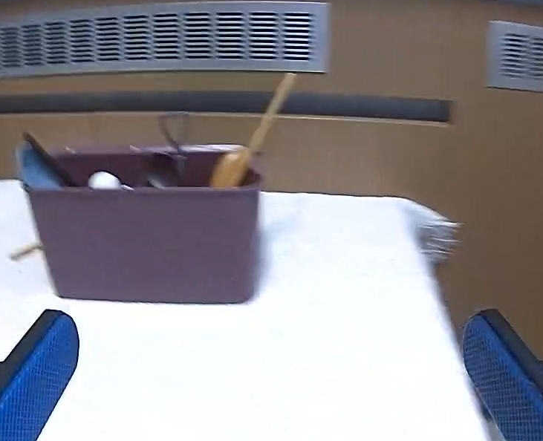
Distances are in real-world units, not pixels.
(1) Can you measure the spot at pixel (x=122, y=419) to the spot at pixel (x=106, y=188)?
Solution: roughly 159 mm
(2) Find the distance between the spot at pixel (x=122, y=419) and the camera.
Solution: roughly 258 mm
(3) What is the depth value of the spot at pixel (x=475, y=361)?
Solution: roughly 103 mm
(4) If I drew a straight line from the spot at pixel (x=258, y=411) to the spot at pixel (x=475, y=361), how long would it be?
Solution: roughly 195 mm
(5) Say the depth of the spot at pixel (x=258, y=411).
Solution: roughly 269 mm
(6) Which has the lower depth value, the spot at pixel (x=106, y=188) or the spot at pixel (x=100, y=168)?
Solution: the spot at pixel (x=106, y=188)
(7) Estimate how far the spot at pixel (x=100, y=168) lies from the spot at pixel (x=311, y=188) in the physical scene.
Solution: roughly 266 mm
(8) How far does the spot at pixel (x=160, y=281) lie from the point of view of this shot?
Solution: roughly 352 mm
